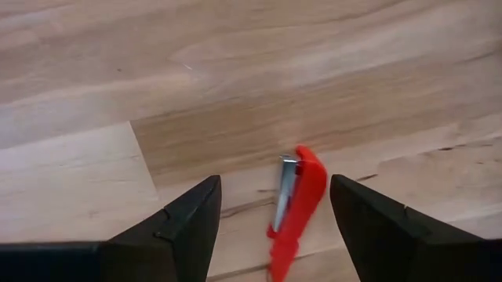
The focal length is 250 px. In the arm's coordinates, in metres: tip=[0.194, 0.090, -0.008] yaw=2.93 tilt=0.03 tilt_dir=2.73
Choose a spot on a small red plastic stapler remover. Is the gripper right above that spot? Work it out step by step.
Small red plastic stapler remover: at (303, 179)
Spot straight below the gripper: (279, 180)
Offset right in the picture ~ 0.011 m
Offset up in the picture ~ 0.000 m
Picture right, in the arm's axes = (cos(yaw), sin(yaw)) = (cos(2.93), sin(2.93)) = (-0.978, 0.210)
Picture up, in the arm's axes = (-sin(yaw), cos(yaw)) = (-0.210, -0.978)
Move = offset right * picture right + offset up * picture up = 0.011 * (-0.978, 0.210) + 0.000 * (-0.210, -0.978) = (-0.011, 0.002) m
Goal = tip + move = (0.194, 0.090) + (-0.011, 0.002) = (0.183, 0.092) m
Distance to move = sqrt((-0.011)**2 + 0.002**2) = 0.011 m
Lined up (within 0.02 m)? 0.011 < 0.02, so yes
